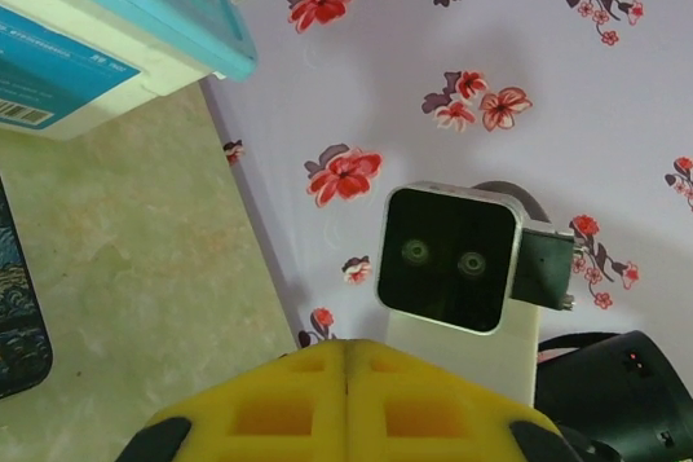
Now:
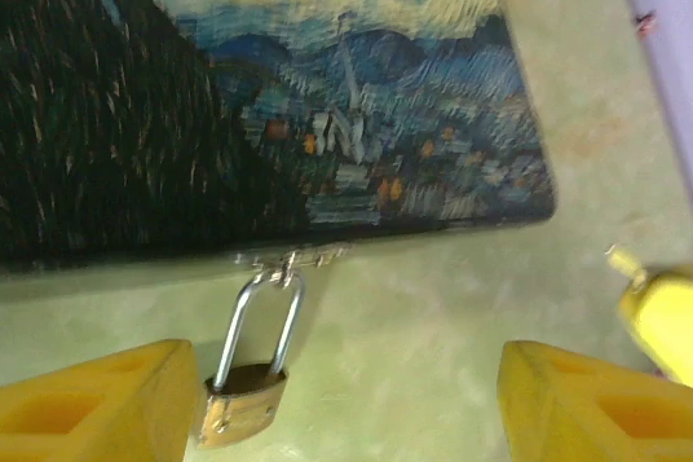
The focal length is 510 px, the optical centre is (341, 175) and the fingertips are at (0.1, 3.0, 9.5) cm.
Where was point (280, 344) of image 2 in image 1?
out of view
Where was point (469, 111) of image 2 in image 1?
out of view
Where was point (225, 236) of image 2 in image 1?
out of view
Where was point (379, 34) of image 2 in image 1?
out of view
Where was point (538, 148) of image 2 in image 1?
[34, 311]
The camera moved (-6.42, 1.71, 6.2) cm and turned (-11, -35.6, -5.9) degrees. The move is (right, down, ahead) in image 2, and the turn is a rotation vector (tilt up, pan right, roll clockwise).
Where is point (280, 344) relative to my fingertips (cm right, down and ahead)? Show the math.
Same point in image 1: out of view, so can't triangulate
Depth ≈ 17.6 cm
Right of the camera = (x − centre x) × depth / focal length = (280 − 341) × 17.6 / 510 = -2.1 cm
Down from the camera = (y − centre y) × depth / focal length = (344 − 175) × 17.6 / 510 = 5.8 cm
From the fingertips = (right, down, depth) − fingertips = (-2.1, 5.8, 17.6) − (0.1, 3.0, 9.5) = (-2.2, 2.8, 8.1) cm
Between the fingers? no
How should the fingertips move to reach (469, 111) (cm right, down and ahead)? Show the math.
Same point in image 1: out of view, so can't triangulate
Depth ≈ 19.1 cm
Right of the camera = (x − centre x) × depth / focal length = (469 − 341) × 19.1 / 510 = 4.8 cm
Down from the camera = (y − centre y) × depth / focal length = (111 − 175) × 19.1 / 510 = -2.4 cm
From the fingertips = (right, down, depth) − fingertips = (4.8, -2.4, 19.1) − (0.1, 3.0, 9.5) = (4.7, -5.4, 9.6) cm
Between the fingers? no
